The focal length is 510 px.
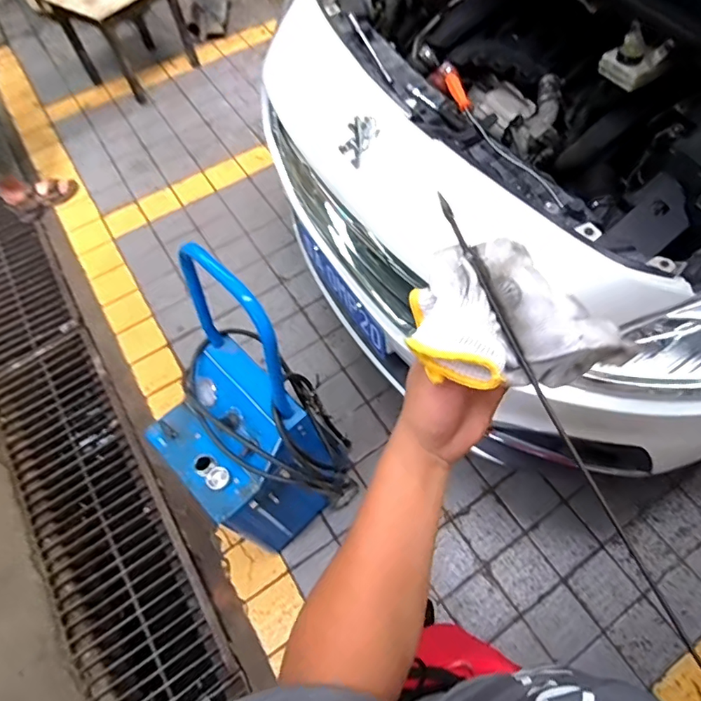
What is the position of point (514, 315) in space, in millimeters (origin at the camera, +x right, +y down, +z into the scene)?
(125, -27, 370)

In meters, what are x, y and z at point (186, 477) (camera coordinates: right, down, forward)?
(-0.353, 0.279, 1.166)

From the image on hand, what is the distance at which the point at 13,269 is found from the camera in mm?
2211

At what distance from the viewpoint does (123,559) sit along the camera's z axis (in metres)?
1.622

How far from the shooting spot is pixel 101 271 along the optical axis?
2.084m

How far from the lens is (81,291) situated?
2.083 meters

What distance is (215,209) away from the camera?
219.9 cm

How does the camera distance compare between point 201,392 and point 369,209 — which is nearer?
point 369,209

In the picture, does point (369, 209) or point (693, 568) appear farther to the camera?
point (693, 568)

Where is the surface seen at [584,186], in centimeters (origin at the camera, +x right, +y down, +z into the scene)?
(53.9, -37.4, 110.3)

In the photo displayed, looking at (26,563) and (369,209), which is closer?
(369,209)

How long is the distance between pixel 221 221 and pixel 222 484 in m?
1.327

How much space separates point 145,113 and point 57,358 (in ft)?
4.180

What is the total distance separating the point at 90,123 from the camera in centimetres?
251.3

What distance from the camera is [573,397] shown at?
2.920ft

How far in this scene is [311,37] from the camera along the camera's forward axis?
124.1 cm

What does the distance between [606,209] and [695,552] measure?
1.007 metres

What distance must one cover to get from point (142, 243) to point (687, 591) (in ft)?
7.286

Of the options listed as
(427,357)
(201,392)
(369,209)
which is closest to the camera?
(427,357)

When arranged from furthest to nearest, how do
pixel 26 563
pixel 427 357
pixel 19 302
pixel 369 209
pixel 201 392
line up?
pixel 19 302, pixel 26 563, pixel 201 392, pixel 369 209, pixel 427 357

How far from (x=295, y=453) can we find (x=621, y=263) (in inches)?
27.64

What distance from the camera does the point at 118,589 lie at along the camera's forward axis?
166.8cm

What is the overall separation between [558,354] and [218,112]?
2568 mm
